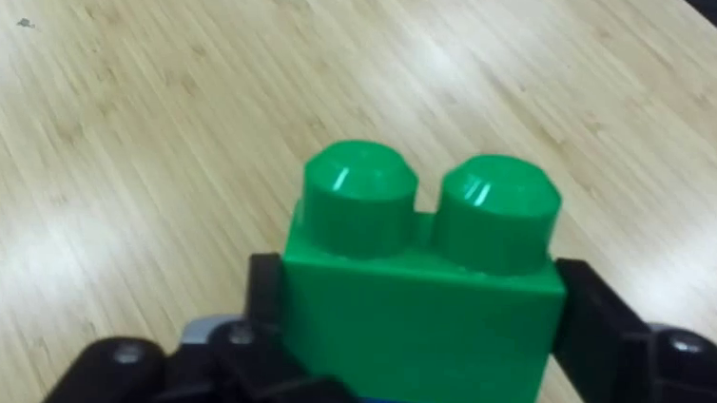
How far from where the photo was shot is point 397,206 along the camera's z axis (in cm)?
15.0

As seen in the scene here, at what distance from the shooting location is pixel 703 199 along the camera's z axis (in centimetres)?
37.2

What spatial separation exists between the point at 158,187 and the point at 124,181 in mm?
19

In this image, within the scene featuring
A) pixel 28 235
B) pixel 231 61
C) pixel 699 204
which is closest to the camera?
pixel 28 235

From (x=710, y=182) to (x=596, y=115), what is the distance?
6.5 centimetres

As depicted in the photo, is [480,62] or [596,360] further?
[480,62]

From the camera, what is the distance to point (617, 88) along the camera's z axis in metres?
0.402

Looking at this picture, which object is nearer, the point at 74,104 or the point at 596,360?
the point at 596,360

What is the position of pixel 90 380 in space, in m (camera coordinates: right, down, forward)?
(-0.041, 0.027, 0.103)

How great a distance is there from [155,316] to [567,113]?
24.3cm

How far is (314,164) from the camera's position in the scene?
0.511 ft

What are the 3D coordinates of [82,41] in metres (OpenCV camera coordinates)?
(-0.164, -0.095, 0.403)

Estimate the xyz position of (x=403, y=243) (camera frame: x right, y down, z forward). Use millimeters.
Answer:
(10, 9, 156)

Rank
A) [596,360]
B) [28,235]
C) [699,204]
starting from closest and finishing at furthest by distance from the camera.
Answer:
1. [596,360]
2. [28,235]
3. [699,204]

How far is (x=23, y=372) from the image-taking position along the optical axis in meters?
0.311

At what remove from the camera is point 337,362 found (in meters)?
0.160

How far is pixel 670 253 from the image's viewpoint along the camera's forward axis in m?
0.356

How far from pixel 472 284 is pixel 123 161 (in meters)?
0.265

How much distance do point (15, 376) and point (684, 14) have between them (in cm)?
41.6

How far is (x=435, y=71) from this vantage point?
0.402m

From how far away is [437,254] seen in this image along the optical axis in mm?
156

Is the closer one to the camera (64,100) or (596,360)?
(596,360)

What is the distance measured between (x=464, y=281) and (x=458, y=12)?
0.997 ft
